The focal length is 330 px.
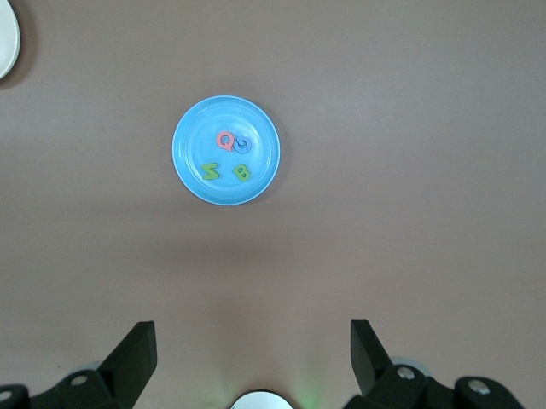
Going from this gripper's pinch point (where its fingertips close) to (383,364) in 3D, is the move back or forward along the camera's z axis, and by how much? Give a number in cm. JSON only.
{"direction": "back", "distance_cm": 5.0}

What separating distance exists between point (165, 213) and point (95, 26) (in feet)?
1.20

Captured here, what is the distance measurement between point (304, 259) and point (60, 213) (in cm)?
50.3

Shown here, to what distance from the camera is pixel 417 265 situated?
0.64 metres

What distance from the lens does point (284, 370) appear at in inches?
27.56

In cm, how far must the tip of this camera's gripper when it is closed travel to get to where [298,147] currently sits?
48.5

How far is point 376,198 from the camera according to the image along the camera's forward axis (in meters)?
0.62

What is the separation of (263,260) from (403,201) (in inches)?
11.55

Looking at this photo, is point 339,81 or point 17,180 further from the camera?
point 17,180

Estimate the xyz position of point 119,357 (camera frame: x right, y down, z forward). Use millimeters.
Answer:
(-56, 54, 117)

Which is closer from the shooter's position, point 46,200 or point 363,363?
point 363,363

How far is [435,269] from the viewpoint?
0.64 meters

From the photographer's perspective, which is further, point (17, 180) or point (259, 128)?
point (17, 180)

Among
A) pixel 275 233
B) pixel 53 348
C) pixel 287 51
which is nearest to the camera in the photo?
pixel 287 51

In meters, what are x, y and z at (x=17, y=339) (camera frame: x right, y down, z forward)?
(-0.570, 0.297, 0.725)

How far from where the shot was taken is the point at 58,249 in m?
0.68

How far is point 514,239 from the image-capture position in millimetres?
621

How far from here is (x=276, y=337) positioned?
0.69m

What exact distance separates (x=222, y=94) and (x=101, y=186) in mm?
302

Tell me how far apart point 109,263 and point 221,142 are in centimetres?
34.6

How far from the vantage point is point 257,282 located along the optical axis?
2.190 ft

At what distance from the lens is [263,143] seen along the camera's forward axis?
0.61 m

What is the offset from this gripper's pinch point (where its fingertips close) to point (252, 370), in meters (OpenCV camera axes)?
(-0.038, 0.293, 0.541)

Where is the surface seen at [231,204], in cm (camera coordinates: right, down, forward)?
(-8.4, -0.2, 64.3)

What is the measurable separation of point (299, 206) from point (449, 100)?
0.33 m

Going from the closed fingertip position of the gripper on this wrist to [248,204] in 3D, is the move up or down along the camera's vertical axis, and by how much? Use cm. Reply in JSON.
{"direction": "up", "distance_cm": 6.2}

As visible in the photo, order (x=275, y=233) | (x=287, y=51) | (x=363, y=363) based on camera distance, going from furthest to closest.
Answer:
(x=275, y=233) > (x=287, y=51) > (x=363, y=363)
